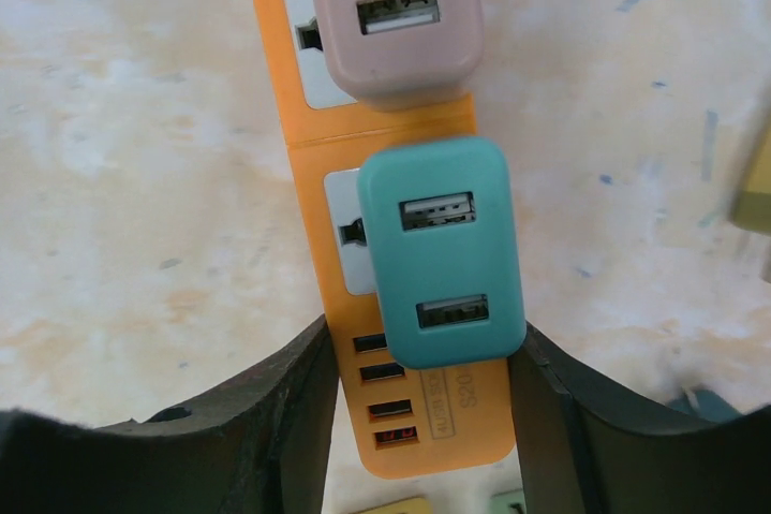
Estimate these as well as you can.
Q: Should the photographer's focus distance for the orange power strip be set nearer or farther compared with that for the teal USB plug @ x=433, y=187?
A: Farther
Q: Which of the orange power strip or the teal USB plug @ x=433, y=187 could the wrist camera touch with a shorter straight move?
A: The teal USB plug
